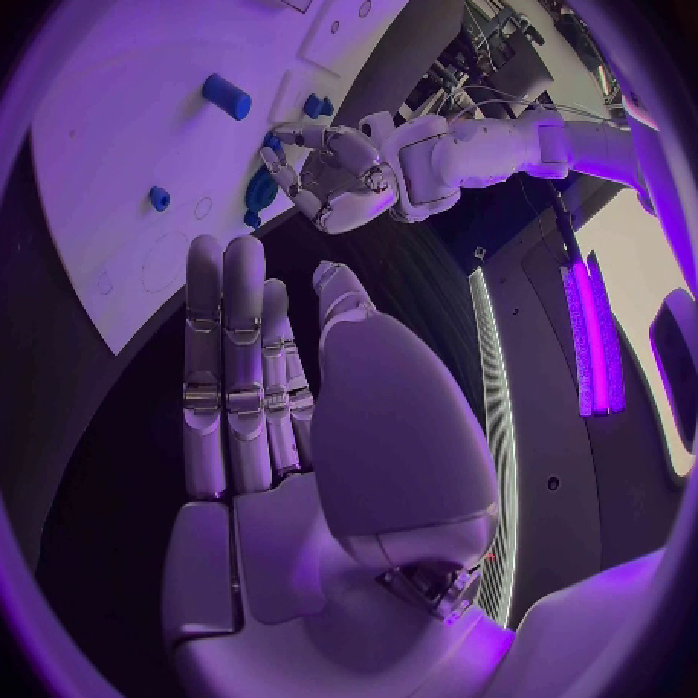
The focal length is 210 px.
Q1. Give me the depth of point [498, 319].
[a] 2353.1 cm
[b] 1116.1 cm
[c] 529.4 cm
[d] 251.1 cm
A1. d

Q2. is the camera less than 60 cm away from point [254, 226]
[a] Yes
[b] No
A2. a

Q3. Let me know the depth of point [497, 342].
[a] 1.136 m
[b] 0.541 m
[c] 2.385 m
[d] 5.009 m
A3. c

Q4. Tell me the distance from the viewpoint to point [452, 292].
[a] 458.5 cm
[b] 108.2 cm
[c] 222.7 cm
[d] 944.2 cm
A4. c

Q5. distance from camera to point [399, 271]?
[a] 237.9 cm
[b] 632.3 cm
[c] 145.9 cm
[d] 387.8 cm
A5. c

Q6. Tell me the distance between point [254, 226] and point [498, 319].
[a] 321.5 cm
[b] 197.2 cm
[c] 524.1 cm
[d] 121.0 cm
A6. a

